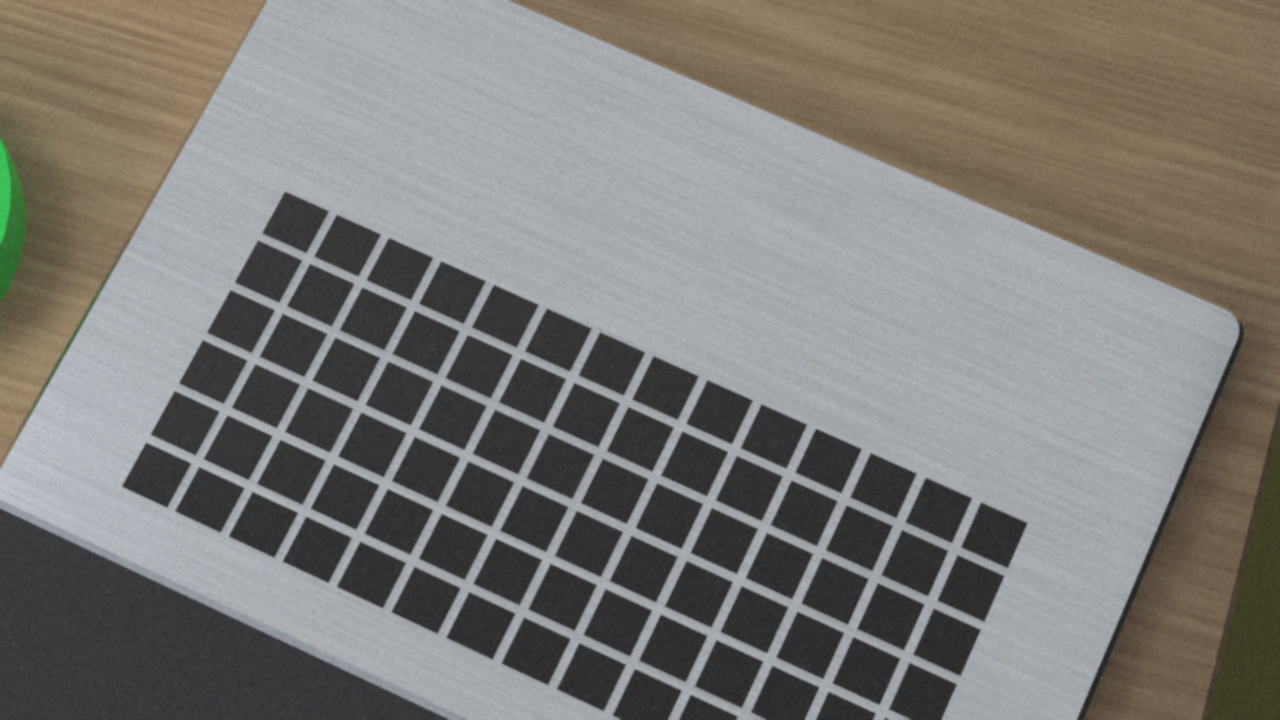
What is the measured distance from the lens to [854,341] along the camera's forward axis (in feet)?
2.910

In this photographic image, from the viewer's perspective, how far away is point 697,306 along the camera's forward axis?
890mm

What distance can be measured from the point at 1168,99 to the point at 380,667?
0.326 meters

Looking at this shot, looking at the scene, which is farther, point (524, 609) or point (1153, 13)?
point (1153, 13)

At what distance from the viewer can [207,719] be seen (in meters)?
0.754

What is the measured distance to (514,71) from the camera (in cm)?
91.7

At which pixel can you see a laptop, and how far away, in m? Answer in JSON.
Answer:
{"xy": [580, 410], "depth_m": 0.877}

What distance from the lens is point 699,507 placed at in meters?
0.867

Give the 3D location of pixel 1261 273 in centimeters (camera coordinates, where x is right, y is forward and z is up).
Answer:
(20.5, 90.9, 2.9)

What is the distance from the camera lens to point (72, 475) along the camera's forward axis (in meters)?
0.870

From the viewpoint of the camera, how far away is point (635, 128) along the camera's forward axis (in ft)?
2.987

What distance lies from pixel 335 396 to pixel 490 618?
0.089 metres

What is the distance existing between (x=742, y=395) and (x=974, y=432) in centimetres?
7.5

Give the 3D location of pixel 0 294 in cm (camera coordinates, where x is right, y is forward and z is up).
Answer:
(-20.8, 89.8, 2.1)

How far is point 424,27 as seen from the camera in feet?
3.023

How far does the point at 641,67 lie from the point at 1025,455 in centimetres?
18.2

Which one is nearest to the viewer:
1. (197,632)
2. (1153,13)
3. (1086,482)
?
(197,632)

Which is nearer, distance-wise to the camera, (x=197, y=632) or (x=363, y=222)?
(x=197, y=632)
